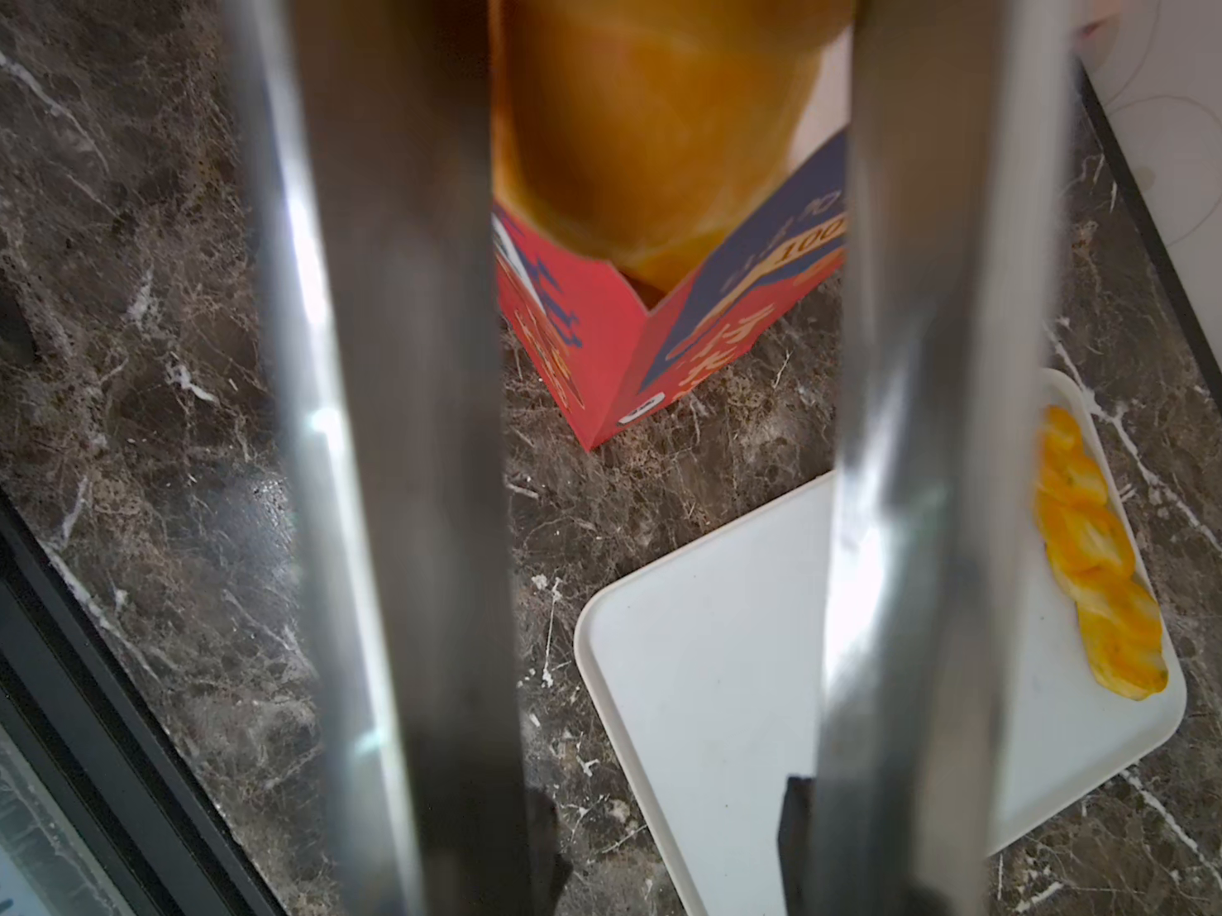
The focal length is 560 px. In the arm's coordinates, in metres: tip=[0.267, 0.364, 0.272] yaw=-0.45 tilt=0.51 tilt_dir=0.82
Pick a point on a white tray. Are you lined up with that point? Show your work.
White tray: at (704, 687)
Spot straight below the gripper: (605, 590)
Gap right in the image ≈ 0.063 m
Gap up in the image ≈ -0.059 m
Image right, in the arm's axes = (cos(yaw), sin(yaw)) = (cos(-0.45), sin(-0.45)) = (0.900, -0.435)
Image up, in the arm's axes = (-sin(yaw), cos(yaw)) = (0.435, 0.900)
Move = gap right × image right + gap up × image up = 0.063 × (0.900, -0.435) + (-0.059) × (0.435, 0.900) = (0.031, -0.081) m
Goal = tip + move = (0.267, 0.364) + (0.031, -0.081) = (0.298, 0.283) m
Distance to move = √(0.031² + (-0.081)²) = 0.087 m
Lined up (within 0.02 m)? 0.087 ≥ 0.02, so no
